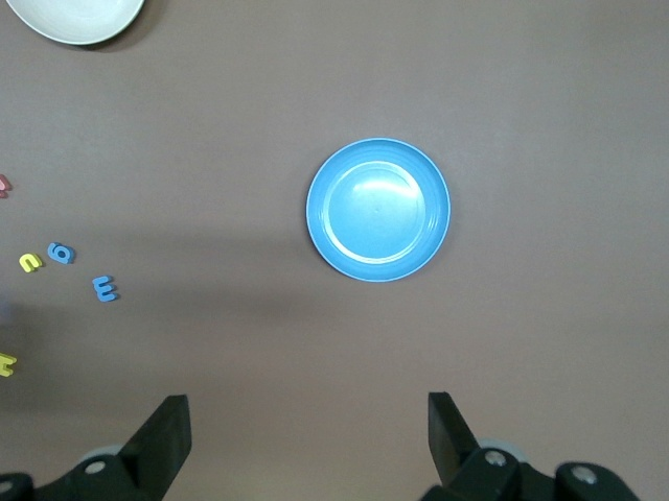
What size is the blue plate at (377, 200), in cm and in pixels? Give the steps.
Actual size ≈ 19.7 cm
Edge pixels: (306, 209), (450, 209)
Size in the image = 450 - 306 = 144 px
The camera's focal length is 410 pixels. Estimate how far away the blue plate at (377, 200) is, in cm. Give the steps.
Distance from the camera = focal length * actual size / size in the image = 410 * 19.7 / 144 = 56.1 cm
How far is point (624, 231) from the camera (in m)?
0.581
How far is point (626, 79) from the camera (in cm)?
55.1
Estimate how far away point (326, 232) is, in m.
0.572
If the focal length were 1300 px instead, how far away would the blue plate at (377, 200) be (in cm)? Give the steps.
Distance from the camera = focal length * actual size / size in the image = 1300 * 19.7 / 144 = 177.8 cm
